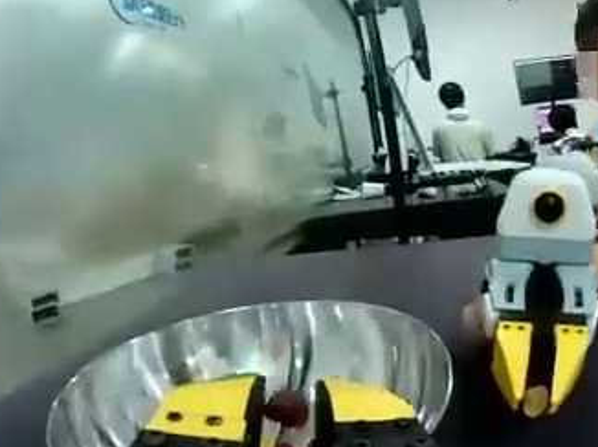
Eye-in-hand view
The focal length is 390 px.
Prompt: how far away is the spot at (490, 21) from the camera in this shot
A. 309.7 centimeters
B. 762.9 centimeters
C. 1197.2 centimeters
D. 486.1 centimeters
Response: A

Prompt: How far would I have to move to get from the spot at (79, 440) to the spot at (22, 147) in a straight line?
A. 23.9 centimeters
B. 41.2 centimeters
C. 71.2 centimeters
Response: B

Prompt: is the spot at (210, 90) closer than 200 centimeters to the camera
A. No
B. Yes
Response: B

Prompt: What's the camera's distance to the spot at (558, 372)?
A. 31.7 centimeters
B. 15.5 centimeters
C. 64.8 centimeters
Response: B

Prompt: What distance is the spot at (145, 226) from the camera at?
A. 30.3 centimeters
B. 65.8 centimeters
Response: B

